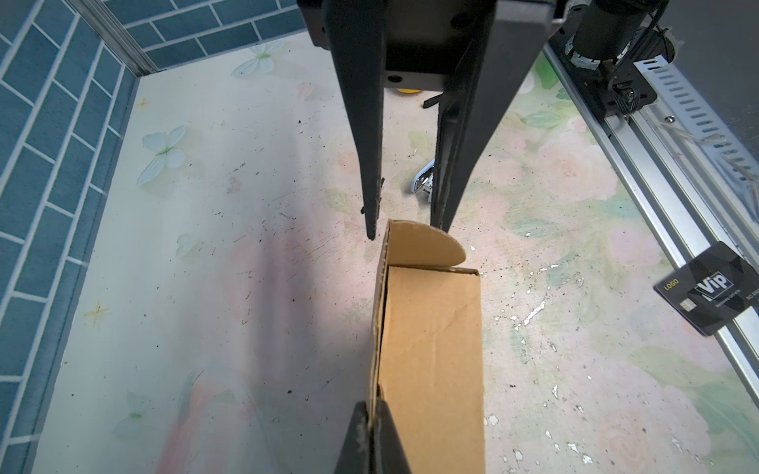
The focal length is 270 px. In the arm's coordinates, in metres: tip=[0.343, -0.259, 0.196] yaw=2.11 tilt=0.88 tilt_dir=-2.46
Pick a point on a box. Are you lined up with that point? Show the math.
Box: pixel (425, 377)
Where the gripper would land if lowered vertically: (397, 393)
Error right in the image ≈ 0.022 m
Error up in the image ≈ 0.011 m
Image right, in the arm's axes = (cos(yaw), sin(yaw)) = (cos(2.11), sin(2.11)) = (-0.513, 0.858)
Image up, in the arm's axes = (-sin(yaw), cos(yaw)) = (-0.858, -0.513)
Move = error right × image right + error up × image up = 0.022 × (-0.513, 0.858) + 0.011 × (-0.858, -0.513) = (-0.021, 0.013) m
New position = tip + move = (0.343, -0.259) + (-0.021, 0.013) = (0.322, -0.246) m
Length of the move = √((-0.021)² + 0.013²) = 0.025 m
Lined up (within 0.02 m)? 0.025 ≥ 0.02, so no
